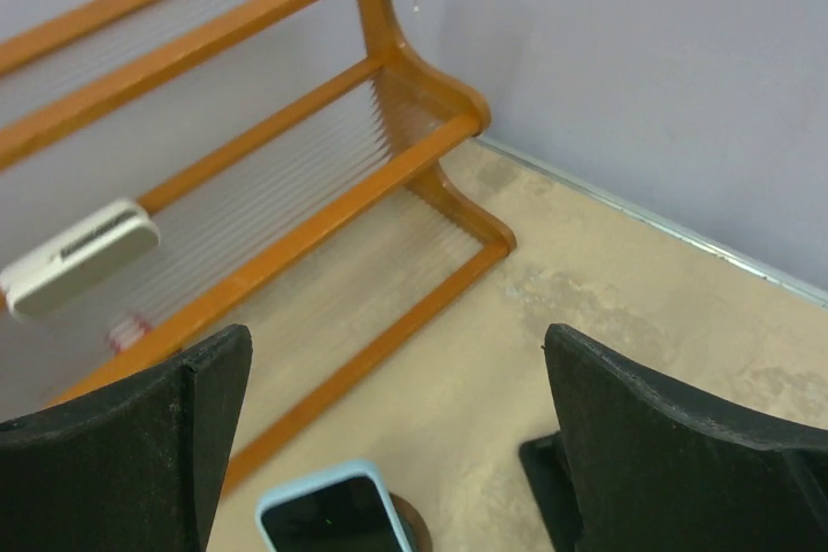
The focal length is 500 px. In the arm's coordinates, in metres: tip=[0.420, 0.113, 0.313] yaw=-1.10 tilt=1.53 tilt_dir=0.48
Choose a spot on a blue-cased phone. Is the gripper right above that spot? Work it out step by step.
Blue-cased phone: pixel (323, 512)
Spot straight below the gripper: (453, 527)
Error right in the picture ≈ -0.069 m
Error up in the picture ≈ -0.012 m (as if seen from straight overhead; perspective puts the point's pixel above the landing spot)
Picture right, in the arm's axes = (cos(yaw), sin(yaw)) = (cos(-1.10), sin(-1.10)) = (0.454, -0.891)
Picture up, in the arm's axes = (-sin(yaw), cos(yaw)) = (0.891, 0.454)
Move = error right · picture right + error up · picture up = -0.069 · (0.454, -0.891) + (-0.012) · (0.891, 0.454) = (-0.042, 0.056) m
Target = tip + move = (0.420, 0.113) + (-0.042, 0.056) = (0.378, 0.169) m
Distance to move = √((-0.042)² + 0.056²) = 0.070 m
Lined up (within 0.02 m)? 0.070 ≥ 0.02, so no
